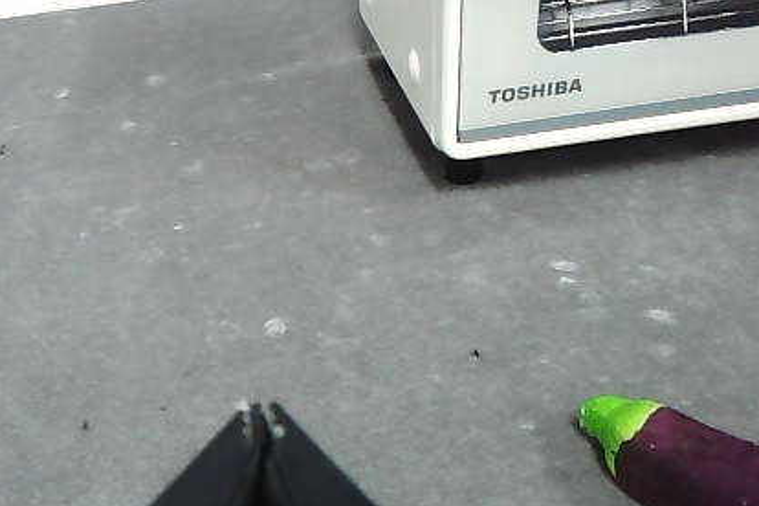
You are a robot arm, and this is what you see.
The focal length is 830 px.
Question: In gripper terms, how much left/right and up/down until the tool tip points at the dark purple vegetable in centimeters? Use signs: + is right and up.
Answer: (+12.4, -6.2)

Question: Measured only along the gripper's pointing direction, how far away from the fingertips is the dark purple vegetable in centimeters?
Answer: 7.6

